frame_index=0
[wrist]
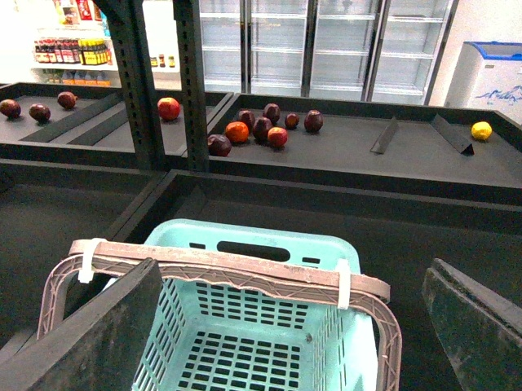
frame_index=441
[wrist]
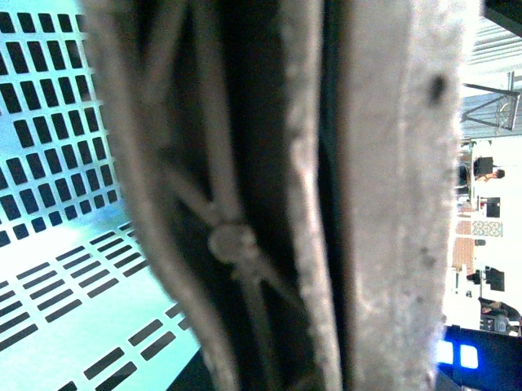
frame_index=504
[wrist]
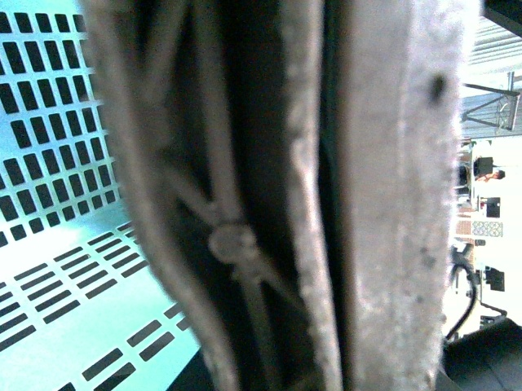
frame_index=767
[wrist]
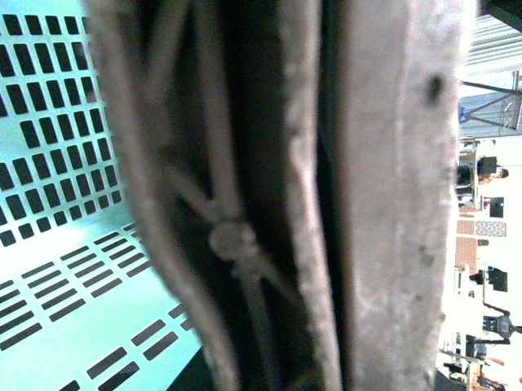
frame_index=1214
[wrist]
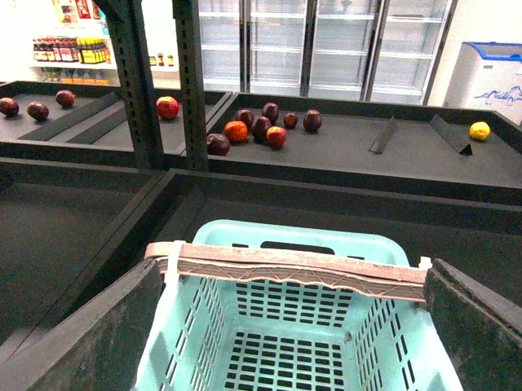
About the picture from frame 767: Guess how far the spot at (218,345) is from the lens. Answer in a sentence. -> The spot at (218,345) has a depth from the camera of 2.3 inches.
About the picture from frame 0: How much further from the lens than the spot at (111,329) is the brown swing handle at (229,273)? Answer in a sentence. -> How much farther the brown swing handle at (229,273) is than the spot at (111,329) from the camera: 7.1 inches.
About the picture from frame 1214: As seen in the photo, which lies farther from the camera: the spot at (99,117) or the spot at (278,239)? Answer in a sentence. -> Of the spot at (99,117) and the spot at (278,239), the one farther from the camera is the spot at (99,117).
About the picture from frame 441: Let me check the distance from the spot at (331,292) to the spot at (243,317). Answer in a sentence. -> distance from the spot at (331,292) to the spot at (243,317) is roughly 0.7 inches
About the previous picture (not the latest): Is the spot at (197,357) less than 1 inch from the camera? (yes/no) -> no
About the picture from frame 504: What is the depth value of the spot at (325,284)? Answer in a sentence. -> Relative to the camera, the spot at (325,284) sits at a depth of 2.1 inches.
